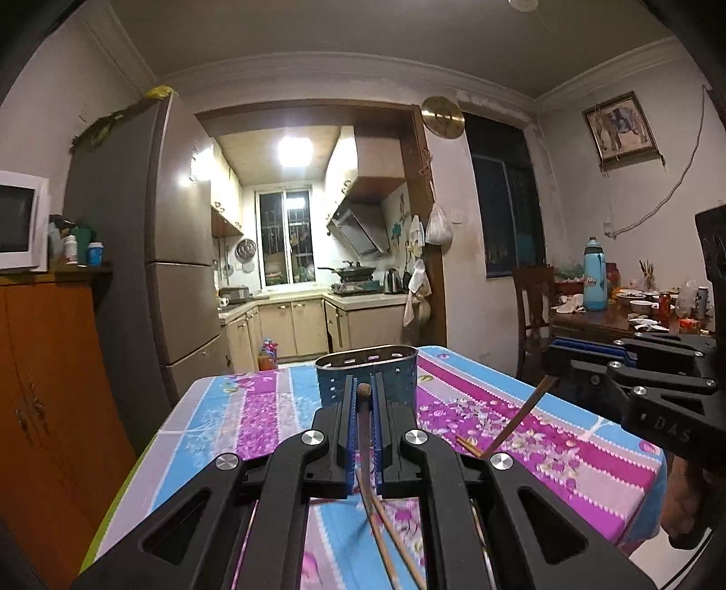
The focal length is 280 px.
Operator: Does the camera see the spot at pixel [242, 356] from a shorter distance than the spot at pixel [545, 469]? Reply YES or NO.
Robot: NO
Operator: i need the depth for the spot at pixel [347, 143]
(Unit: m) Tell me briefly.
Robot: Looks like 1.94 m.
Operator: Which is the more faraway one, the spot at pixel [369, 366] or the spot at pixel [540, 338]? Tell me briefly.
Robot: The spot at pixel [540, 338] is further away.
